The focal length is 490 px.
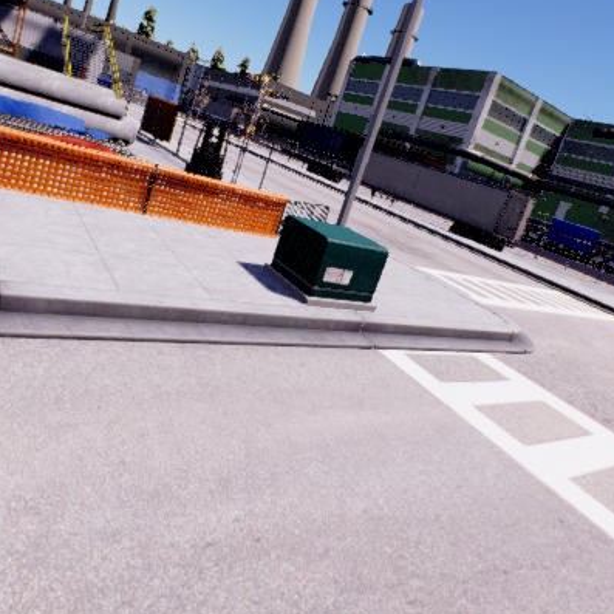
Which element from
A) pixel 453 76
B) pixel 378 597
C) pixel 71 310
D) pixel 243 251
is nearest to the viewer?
pixel 378 597

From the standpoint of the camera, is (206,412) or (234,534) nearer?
(234,534)

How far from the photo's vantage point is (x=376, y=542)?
401 cm

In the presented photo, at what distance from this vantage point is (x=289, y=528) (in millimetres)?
3840

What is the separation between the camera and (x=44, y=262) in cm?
604

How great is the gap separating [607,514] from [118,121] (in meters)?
19.9

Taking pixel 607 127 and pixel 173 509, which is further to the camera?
pixel 607 127

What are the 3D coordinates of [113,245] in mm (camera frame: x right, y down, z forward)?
(-2937, -983, 7456)

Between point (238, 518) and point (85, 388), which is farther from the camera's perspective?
point (85, 388)

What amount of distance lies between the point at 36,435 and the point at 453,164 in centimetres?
5222

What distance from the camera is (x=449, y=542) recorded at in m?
4.28

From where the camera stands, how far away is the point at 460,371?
26.5ft

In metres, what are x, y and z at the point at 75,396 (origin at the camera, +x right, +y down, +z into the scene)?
(-1.97, 0.73, 4.36)

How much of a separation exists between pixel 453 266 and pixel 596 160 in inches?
1872

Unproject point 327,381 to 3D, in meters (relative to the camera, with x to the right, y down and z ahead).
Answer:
(0.24, 0.85, 6.22)

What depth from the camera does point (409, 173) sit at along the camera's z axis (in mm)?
34875

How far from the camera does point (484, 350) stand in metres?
9.48

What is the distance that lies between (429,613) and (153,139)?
25.5 metres

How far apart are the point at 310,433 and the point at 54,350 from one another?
2601 millimetres

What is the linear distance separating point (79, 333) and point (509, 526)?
450 cm

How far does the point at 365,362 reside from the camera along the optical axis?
716 centimetres

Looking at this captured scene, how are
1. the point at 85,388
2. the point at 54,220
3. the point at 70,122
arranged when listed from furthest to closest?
the point at 70,122 → the point at 54,220 → the point at 85,388

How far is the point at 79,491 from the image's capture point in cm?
350
